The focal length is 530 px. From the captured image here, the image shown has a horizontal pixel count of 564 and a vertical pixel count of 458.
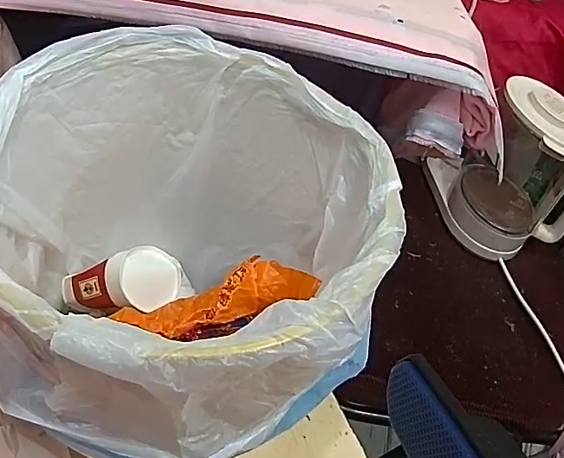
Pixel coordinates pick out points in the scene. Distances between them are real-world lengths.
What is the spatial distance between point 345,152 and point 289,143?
5.4 cm

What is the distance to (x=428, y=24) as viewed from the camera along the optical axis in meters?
0.42

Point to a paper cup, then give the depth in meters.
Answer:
(126, 281), 0.368 meters

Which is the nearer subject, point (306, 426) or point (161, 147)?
point (161, 147)

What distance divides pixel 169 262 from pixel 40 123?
140 mm

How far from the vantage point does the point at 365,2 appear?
0.43 metres

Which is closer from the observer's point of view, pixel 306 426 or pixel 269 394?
pixel 269 394

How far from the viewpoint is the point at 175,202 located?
44.5cm

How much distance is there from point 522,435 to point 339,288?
49.0 centimetres

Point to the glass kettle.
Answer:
[529, 164]

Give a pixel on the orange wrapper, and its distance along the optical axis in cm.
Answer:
(222, 299), 35.8 cm

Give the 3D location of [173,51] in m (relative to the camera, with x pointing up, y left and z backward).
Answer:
(0.126, 0.074, -0.361)

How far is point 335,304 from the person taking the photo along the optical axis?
228mm

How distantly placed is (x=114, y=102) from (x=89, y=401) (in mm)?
221

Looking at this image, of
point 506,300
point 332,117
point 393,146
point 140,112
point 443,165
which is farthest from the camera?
point 443,165

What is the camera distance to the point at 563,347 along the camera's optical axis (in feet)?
2.06

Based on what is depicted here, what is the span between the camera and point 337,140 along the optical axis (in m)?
0.35

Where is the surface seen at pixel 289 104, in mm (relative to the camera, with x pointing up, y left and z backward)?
(86, -7, -369)

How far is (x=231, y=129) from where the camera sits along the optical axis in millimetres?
398

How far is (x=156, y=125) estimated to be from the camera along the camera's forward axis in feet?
1.30

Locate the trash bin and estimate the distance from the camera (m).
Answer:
(170, 190), 0.437 m
